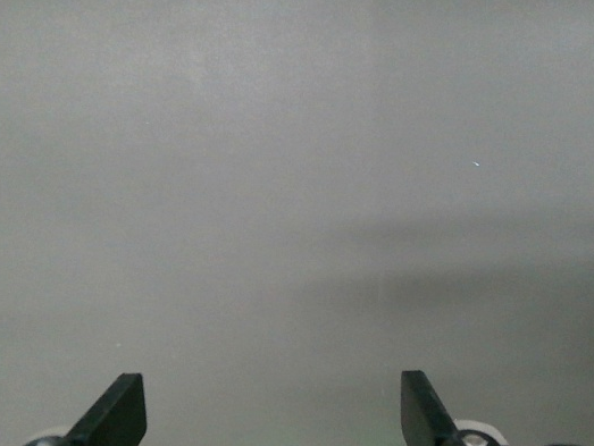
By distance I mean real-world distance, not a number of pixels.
> Please give distance of the point at <413, 263> from the point at <592, 200>.
Around 23.5 cm
> Which is nearer to us in this shot, the point at <592, 200> or the point at <178, 396>?
The point at <592, 200>
> The point at <240, 104> — depth?
Around 54.6 cm
